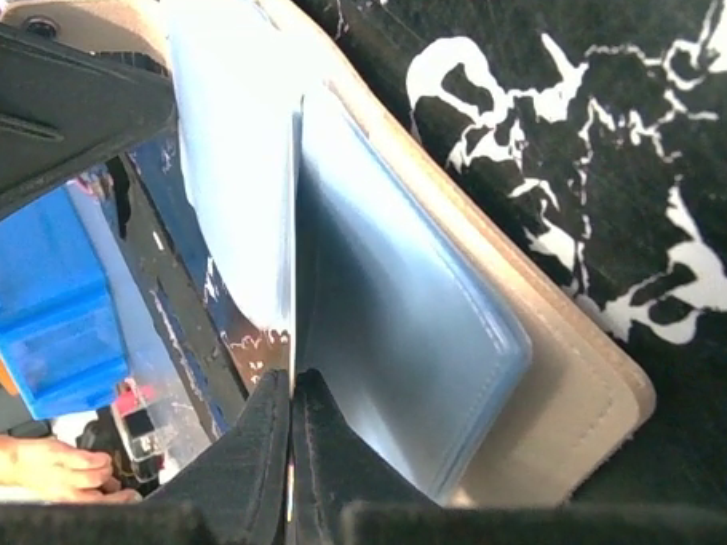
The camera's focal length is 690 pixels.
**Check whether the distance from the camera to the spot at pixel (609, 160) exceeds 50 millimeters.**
yes

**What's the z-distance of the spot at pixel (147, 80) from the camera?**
The spot at pixel (147, 80) sits about 192 millimeters away.

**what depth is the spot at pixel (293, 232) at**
Close to 154 millimeters.

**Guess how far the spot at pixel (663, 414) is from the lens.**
Looks like 90 millimeters.

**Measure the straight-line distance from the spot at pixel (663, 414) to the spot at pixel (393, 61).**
I'd say 65 millimeters.

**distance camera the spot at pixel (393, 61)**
Close to 112 millimeters.

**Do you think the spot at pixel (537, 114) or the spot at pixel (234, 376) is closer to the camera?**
The spot at pixel (537, 114) is nearer.

